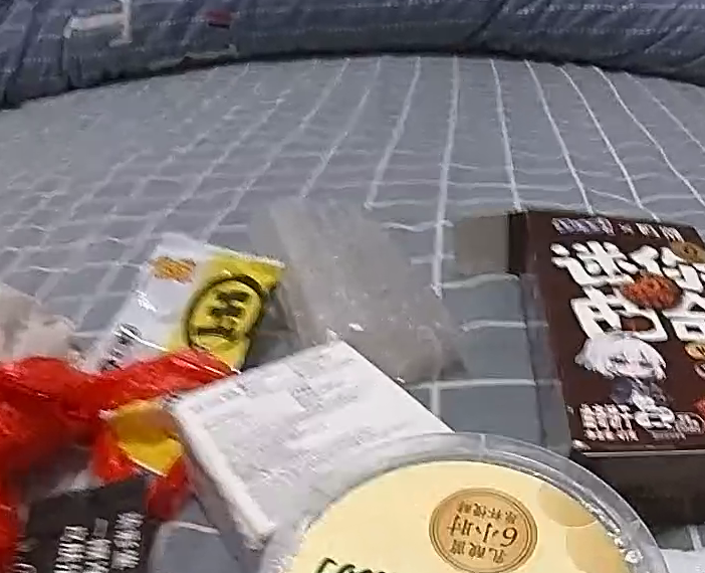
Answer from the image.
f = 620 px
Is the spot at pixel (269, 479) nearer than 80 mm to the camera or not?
No
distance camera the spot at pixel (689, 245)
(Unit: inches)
About 10.3 in
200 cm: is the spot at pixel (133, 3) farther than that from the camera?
No
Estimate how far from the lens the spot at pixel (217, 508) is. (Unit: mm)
About 182 mm
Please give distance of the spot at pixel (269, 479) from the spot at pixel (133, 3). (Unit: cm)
About 88.9 cm
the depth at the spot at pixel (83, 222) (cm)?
About 45.2 cm
